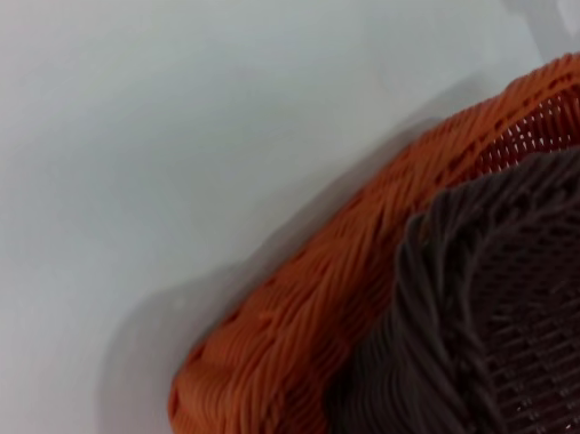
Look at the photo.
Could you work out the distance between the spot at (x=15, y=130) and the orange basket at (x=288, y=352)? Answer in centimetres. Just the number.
12.1
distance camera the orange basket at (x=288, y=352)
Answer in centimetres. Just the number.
22.3
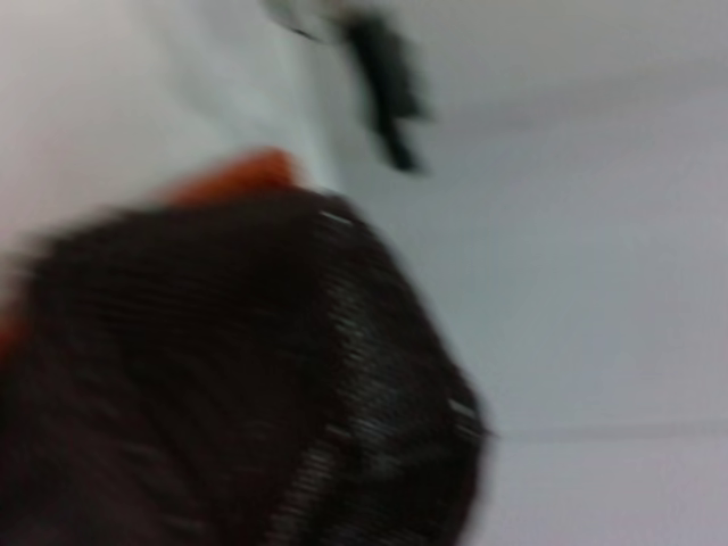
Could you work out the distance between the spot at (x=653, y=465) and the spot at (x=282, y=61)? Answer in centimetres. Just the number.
65.0
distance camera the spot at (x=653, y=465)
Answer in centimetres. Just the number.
85.7
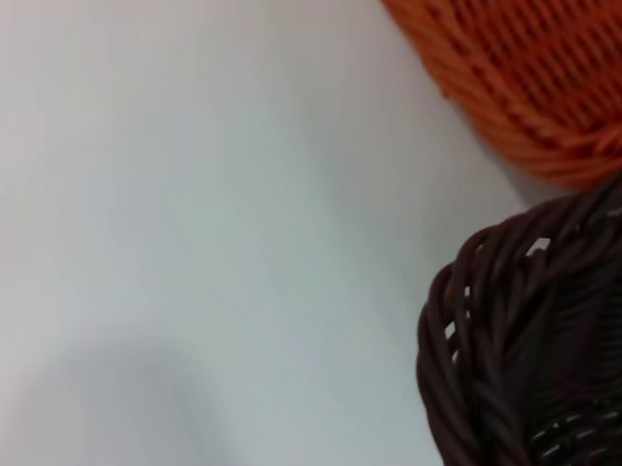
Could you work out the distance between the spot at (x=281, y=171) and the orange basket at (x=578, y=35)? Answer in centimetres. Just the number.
12.3
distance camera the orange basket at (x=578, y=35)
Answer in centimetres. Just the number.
30.5
